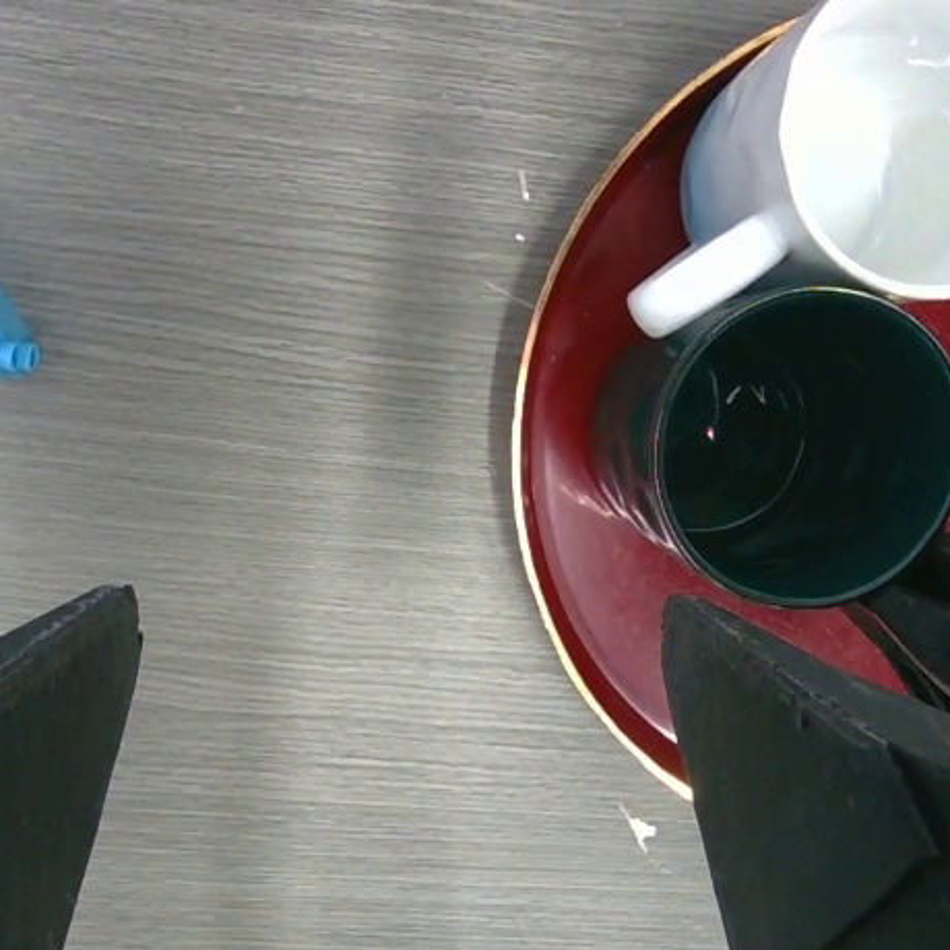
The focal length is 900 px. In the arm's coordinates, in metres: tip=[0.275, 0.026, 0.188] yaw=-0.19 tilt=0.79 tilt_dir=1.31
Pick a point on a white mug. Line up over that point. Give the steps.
White mug: at (897, 153)
Going straight down, the gripper lands at: (372, 507)
Error right in the picture ≈ 0.175 m
Error up in the picture ≈ 0.118 m
Picture right, in the arm's axes = (cos(yaw), sin(yaw)) = (cos(-0.19), sin(-0.19)) = (0.982, -0.189)
Picture up, in the arm's axes = (-sin(yaw), cos(yaw)) = (0.189, 0.982)
Move = error right · picture right + error up · picture up = 0.175 · (0.982, -0.189) + 0.118 · (0.189, 0.982) = (0.194, 0.083) m
New position = tip + move = (0.275, 0.026) + (0.194, 0.083) = (0.469, 0.109) m
Distance to move = √(0.194² + 0.083²) = 0.211 m
Lined up to begin with (within 0.02 m)? 0.211 ≥ 0.02, so no
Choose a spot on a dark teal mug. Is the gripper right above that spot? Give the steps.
Dark teal mug: at (781, 418)
Going straight down, the gripper lands at: (372, 507)
Error right in the picture ≈ 0.144 m
Error up in the picture ≈ 0.032 m
Picture right, in the arm's axes = (cos(yaw), sin(yaw)) = (cos(-0.19), sin(-0.19)) = (0.982, -0.189)
Picture up, in the arm's axes = (-sin(yaw), cos(yaw)) = (0.189, 0.982)
Move = error right · picture right + error up · picture up = 0.144 · (0.982, -0.189) + 0.032 · (0.189, 0.982) = (0.147, 0.004) m
New position = tip + move = (0.275, 0.026) + (0.147, 0.004) = (0.422, 0.030) m
Distance to move = √(0.147² + 0.004²) = 0.147 m
Lined up (within 0.02 m)? 0.147 ≥ 0.02, so no
